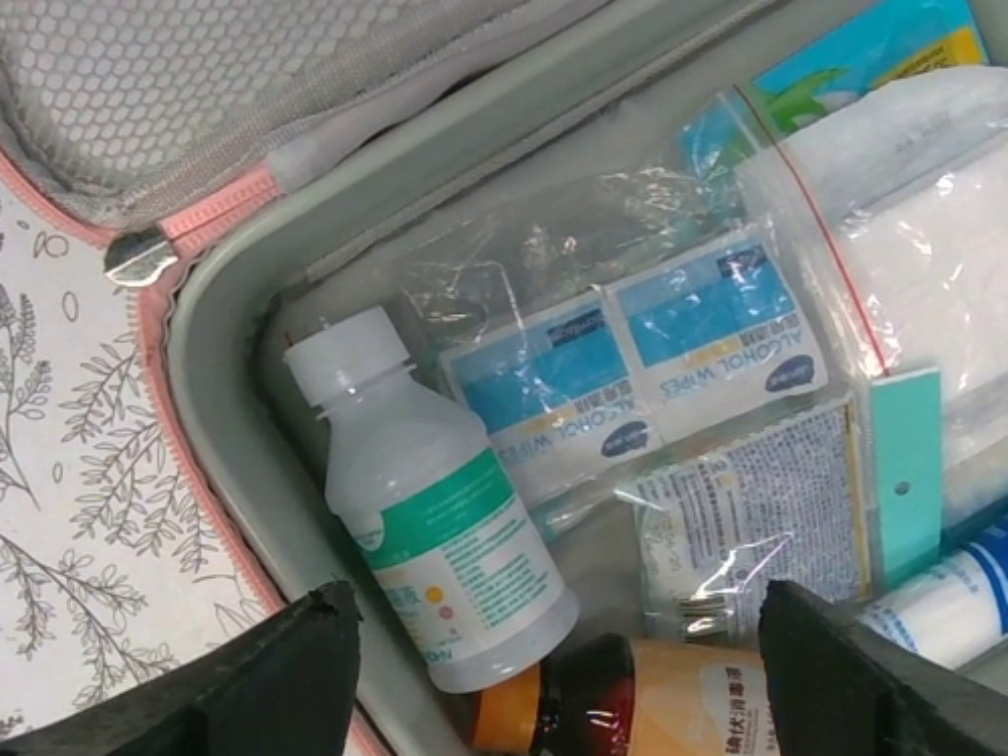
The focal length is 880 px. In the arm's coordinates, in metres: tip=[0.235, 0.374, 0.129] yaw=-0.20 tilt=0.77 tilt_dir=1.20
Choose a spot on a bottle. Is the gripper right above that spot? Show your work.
Bottle: pixel (426, 505)
Going straight down, the gripper lands at: (512, 529)
Gap right in the image ≈ -0.022 m
Gap up in the image ≈ 0.007 m
Image right, in the arm's axes = (cos(yaw), sin(yaw)) = (cos(-0.20), sin(-0.20)) = (0.980, -0.199)
Image up, in the arm's axes = (-sin(yaw), cos(yaw)) = (0.199, 0.980)
Move = gap right × image right + gap up × image up = -0.022 × (0.980, -0.199) + 0.007 × (0.199, 0.980) = (-0.020, 0.011) m
Goal = tip + move = (0.235, 0.374) + (-0.020, 0.011) = (0.215, 0.385) m
Length of the move = √((-0.020)² + 0.011²) = 0.023 m
Lined up (within 0.02 m)? 0.023 ≥ 0.02, so no
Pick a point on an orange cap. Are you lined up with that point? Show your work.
Orange cap: pixel (502, 726)
Going straight down, the gripper lands at: (512, 529)
Gap right in the image ≈ -0.003 m
Gap up in the image ≈ -0.056 m
Image right, in the arm's axes = (cos(yaw), sin(yaw)) = (cos(-0.20), sin(-0.20)) = (0.980, -0.199)
Image up, in the arm's axes = (-sin(yaw), cos(yaw)) = (0.199, 0.980)
Move = gap right × image right + gap up × image up = -0.003 × (0.980, -0.199) + (-0.056) × (0.199, 0.980) = (-0.014, -0.054) m
Goal = tip + move = (0.235, 0.374) + (-0.014, -0.054) = (0.221, 0.320) m
Length of the move = √((-0.014)² + (-0.054)²) = 0.056 m
Lined up (within 0.02 m)? 0.056 ≥ 0.02, so no
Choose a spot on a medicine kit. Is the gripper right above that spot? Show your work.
Medicine kit: pixel (432, 126)
Going straight down, the gripper lands at: (512, 529)
Gap right in the image ≈ -0.019 m
Gap up in the image ≈ 0.088 m
Image right, in the arm's axes = (cos(yaw), sin(yaw)) = (cos(-0.20), sin(-0.20)) = (0.980, -0.199)
Image up, in the arm's axes = (-sin(yaw), cos(yaw)) = (0.199, 0.980)
Move = gap right × image right + gap up × image up = -0.019 × (0.980, -0.199) + 0.088 × (0.199, 0.980) = (-0.001, 0.090) m
Goal = tip + move = (0.235, 0.374) + (-0.001, 0.090) = (0.234, 0.464) m
Length of the move = √((-0.001)² + 0.090²) = 0.090 m
Lined up (within 0.02 m)? 0.090 ≥ 0.02, so no
